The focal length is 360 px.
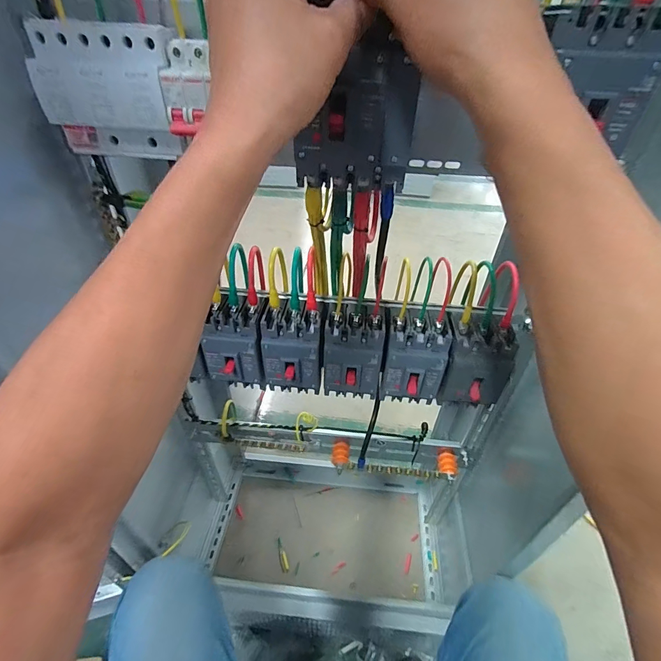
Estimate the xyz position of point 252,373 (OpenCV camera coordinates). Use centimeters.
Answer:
(-10.8, 6.0, 50.3)

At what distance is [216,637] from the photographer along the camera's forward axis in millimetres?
472

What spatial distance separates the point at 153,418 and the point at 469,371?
0.37 metres

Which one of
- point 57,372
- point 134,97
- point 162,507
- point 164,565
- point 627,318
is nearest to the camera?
point 627,318

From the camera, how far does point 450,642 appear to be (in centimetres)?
48.8

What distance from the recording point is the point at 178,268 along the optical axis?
198 millimetres

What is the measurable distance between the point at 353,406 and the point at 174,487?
63.7 centimetres

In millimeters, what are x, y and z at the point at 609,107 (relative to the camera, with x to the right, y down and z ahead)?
(207, -165, 269)

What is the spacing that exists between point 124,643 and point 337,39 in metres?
0.67

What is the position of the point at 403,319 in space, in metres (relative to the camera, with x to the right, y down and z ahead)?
(0.094, -0.014, 0.466)

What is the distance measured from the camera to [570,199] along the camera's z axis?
16.5cm

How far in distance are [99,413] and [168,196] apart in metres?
0.12

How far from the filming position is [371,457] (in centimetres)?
70.5

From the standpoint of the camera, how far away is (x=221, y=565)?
916mm

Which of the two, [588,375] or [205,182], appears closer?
[588,375]

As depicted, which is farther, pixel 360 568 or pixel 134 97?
pixel 360 568

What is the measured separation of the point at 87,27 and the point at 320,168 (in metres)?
0.21

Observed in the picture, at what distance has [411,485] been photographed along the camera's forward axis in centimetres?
107.0

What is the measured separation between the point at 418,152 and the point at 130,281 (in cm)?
30.1

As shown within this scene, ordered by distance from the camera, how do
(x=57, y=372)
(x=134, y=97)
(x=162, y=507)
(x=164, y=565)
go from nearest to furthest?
1. (x=57, y=372)
2. (x=134, y=97)
3. (x=164, y=565)
4. (x=162, y=507)

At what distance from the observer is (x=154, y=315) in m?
0.20

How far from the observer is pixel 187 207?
0.629ft

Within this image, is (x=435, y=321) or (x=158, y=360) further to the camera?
(x=435, y=321)
